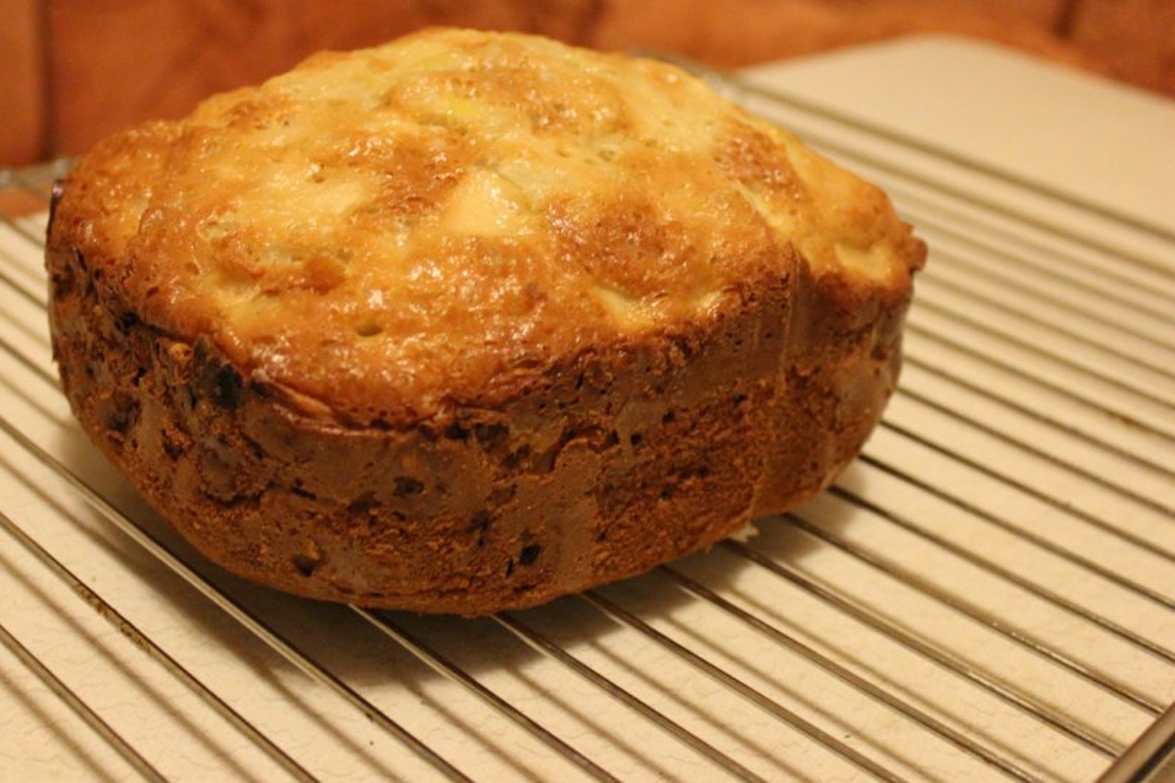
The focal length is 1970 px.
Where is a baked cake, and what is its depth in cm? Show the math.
Location: (475, 319)
Opposite edges: (54, 326), (903, 312)
Size in pixels = sqrt((903 - 54)^2 + (326 - 312)^2) = 849 px
Physical size: about 18.5 cm
Distance = focal length * physical size / size in pixels = 1970 * 18.5 / 849 = 42.9 cm
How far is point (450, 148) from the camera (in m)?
0.44
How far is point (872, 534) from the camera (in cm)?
48.9
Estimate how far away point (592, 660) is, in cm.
43.7
